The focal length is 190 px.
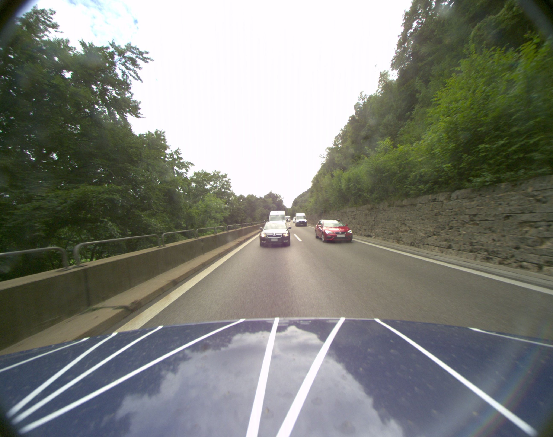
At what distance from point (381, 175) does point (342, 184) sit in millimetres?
9008

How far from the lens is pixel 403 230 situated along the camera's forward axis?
32.2ft

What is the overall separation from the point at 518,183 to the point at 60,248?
137 feet

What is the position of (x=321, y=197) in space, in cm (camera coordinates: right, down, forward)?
(622, -329, 2772)

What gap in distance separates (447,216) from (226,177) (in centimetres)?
4064

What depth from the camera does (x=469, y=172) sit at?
685 cm

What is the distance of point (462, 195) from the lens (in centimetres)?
692

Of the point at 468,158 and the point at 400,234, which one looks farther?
the point at 400,234

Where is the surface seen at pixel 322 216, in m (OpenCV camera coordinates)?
(7.09, -0.64, 30.95)

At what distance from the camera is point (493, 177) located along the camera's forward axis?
6.02 metres

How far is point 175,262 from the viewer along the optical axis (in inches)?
240

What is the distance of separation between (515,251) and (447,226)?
226 cm

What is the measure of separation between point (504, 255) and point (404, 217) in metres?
4.74

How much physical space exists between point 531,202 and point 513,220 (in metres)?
0.55

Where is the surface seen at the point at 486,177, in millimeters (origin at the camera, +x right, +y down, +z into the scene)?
(6463, -1330, 6009)

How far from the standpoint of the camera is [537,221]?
186 inches

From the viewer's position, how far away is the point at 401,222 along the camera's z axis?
1000 cm

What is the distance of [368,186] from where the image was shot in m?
13.6

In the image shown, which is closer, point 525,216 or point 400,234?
point 525,216

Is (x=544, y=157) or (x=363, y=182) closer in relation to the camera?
(x=544, y=157)

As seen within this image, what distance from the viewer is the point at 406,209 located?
32.4ft

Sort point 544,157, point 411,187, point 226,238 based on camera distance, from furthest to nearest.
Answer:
point 226,238, point 411,187, point 544,157

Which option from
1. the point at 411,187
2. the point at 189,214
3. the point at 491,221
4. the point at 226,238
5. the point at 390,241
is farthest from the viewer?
the point at 189,214
